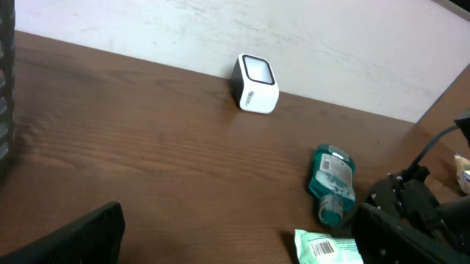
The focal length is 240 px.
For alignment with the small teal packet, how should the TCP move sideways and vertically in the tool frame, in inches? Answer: Right by 3.8 inches; down by 6.5 inches.
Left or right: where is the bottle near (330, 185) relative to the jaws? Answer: Right.
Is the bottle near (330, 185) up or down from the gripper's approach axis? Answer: Down.
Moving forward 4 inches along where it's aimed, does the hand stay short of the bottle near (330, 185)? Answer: Yes.
